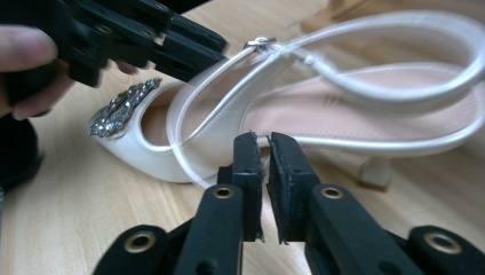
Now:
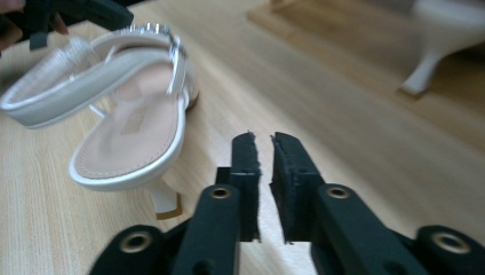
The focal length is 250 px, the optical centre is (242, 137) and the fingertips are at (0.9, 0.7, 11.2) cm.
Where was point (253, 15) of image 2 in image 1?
[308, 25]
